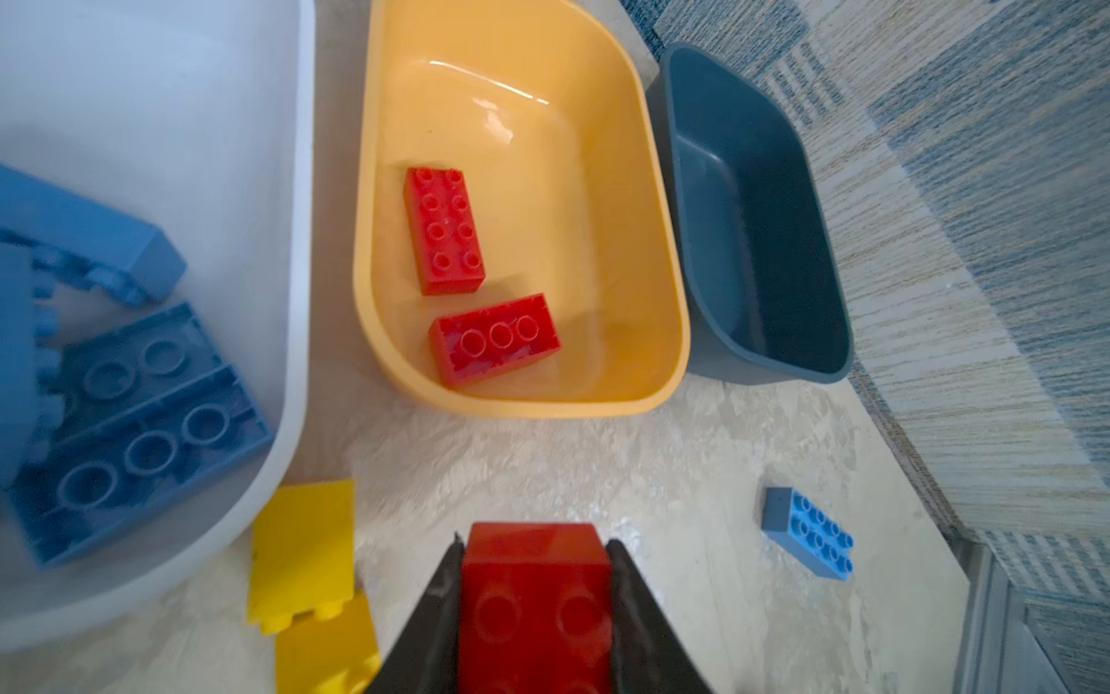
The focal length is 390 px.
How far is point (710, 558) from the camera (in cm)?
25.0
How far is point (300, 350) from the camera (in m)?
0.121
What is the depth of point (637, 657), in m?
0.065
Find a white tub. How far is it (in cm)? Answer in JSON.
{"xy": [156, 97], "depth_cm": 18.3}
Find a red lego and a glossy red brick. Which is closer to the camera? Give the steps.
Red lego: at (537, 572), depth ≈ 7.8 cm
Glossy red brick: at (499, 338), depth ≈ 20.6 cm
Depths: 7.8 < 20.6
Answer: red lego
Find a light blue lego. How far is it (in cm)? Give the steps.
Location: (799, 526)
Endpoints: (792, 553), (824, 513)
Apparent span = √((824 − 792)² + (553 − 513)²) = 51 px
Physical span ≈ 3.5 cm
Depth = focal length × physical span / apparent span = 390 × 3.5 / 51 = 26.8 cm
